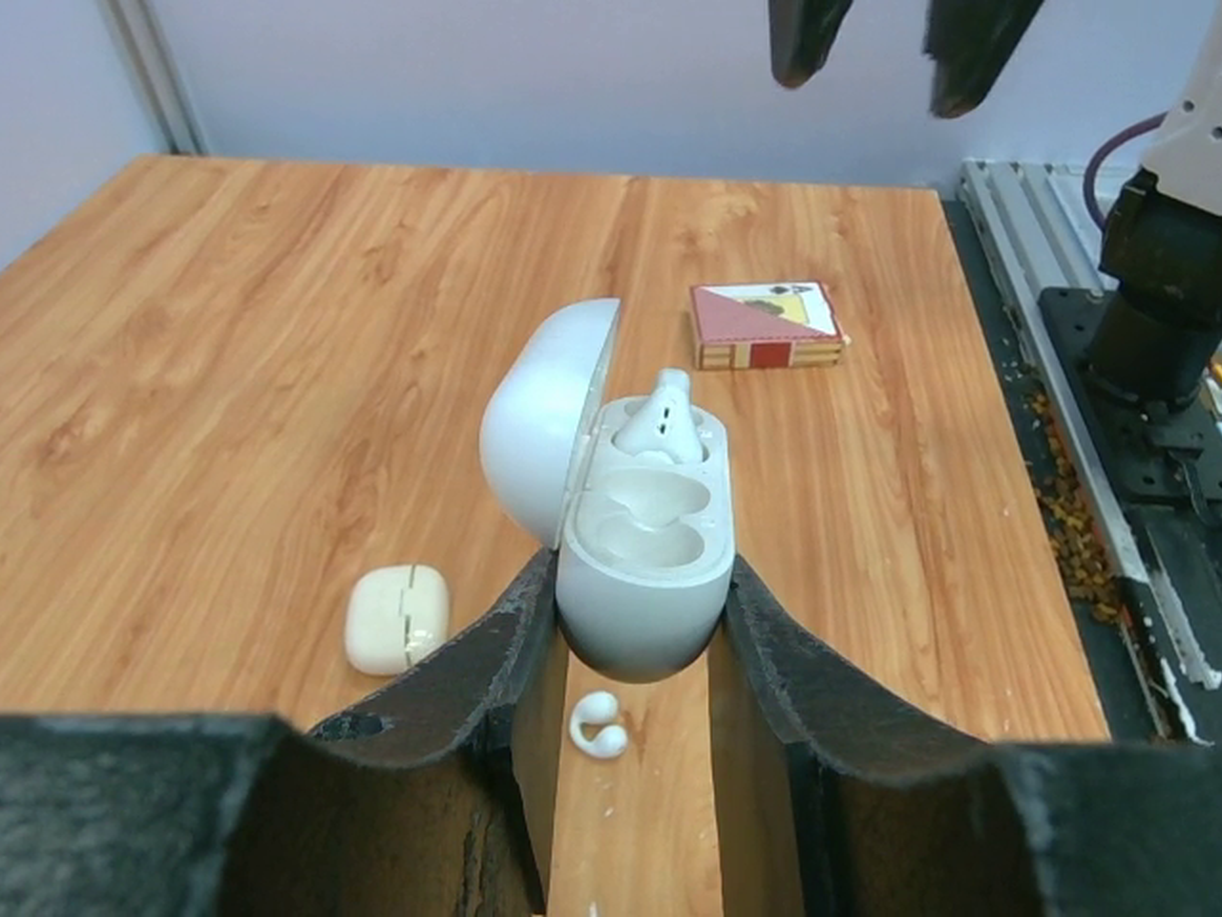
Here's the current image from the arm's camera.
Prompt: need width of the small box
Reply in plain English.
Response: I'd put it at 9.2cm.

Prompt: Estimate the distance between the camera and the desk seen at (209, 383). Reply in plain English.
Response: Roughly 51.5cm.

Prompt: what depth is the small box at
Reply in plain English.
Response: I'd say 52.7cm.

